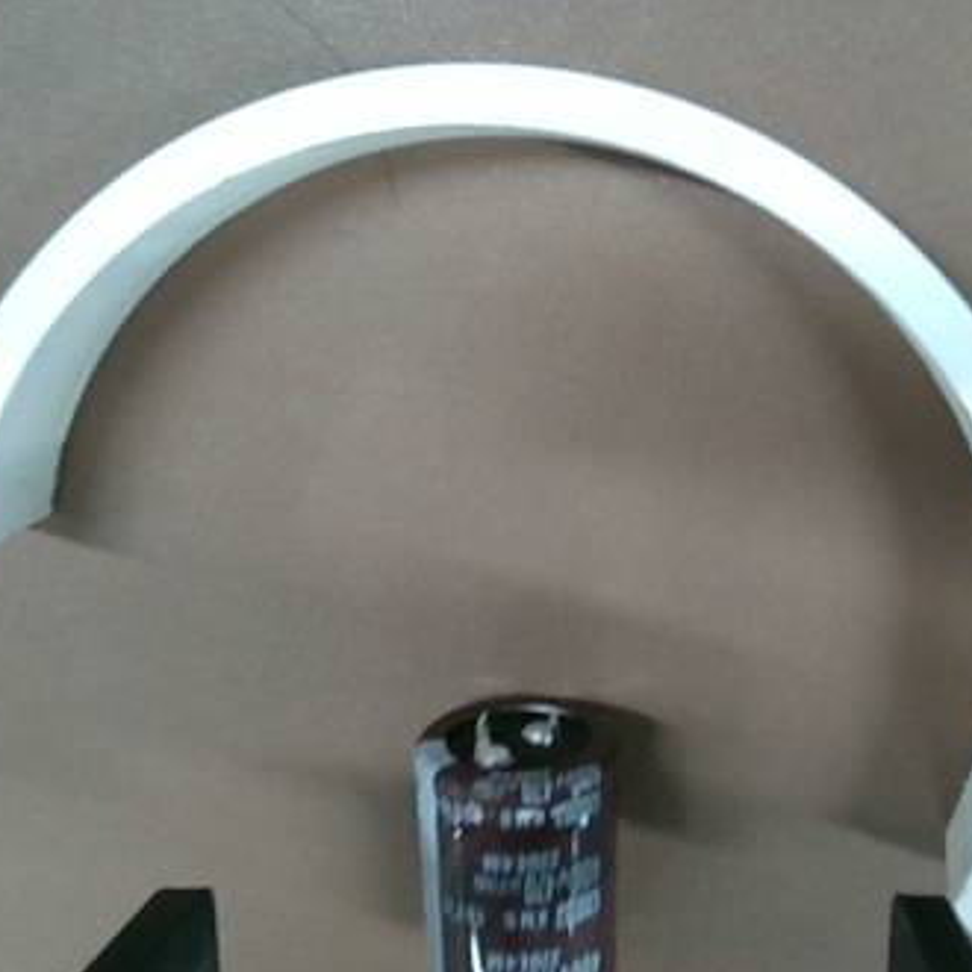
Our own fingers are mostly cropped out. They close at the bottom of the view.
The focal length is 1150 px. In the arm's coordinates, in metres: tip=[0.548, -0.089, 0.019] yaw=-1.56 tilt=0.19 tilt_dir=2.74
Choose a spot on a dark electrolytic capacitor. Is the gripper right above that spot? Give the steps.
Dark electrolytic capacitor: pixel (522, 882)
Spot straight below the gripper: (553, 956)
Error right in the picture ≈ -0.004 m
Error up in the picture ≈ 0.013 m
Picture right, in the arm's axes = (cos(yaw), sin(yaw)) = (cos(-1.56), sin(-1.56)) = (0.011, -1.000)
Picture up, in the arm's axes = (-sin(yaw), cos(yaw)) = (1.000, 0.011)
Move = error right * picture right + error up * picture up = -0.004 * (0.011, -1.000) + 0.013 * (1.000, 0.011) = (0.013, 0.004) m
New position = tip + move = (0.548, -0.089) + (0.013, 0.004) = (0.561, -0.085) m
Length of the move = sqrt(0.013^2 + 0.004^2) = 0.014 m
Lined up (within 0.02 m)? 0.014 < 0.02, so yes
